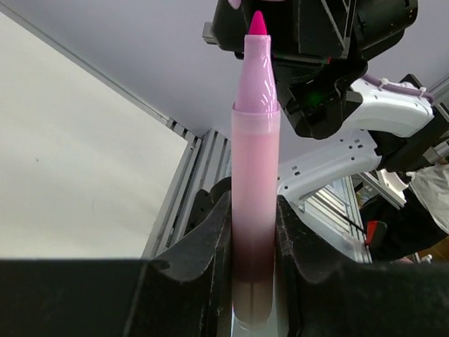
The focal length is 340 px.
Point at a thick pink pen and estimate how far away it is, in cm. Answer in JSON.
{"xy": [256, 114], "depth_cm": 9.3}
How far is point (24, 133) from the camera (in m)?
0.474
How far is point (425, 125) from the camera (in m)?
0.456
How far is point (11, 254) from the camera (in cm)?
37.5
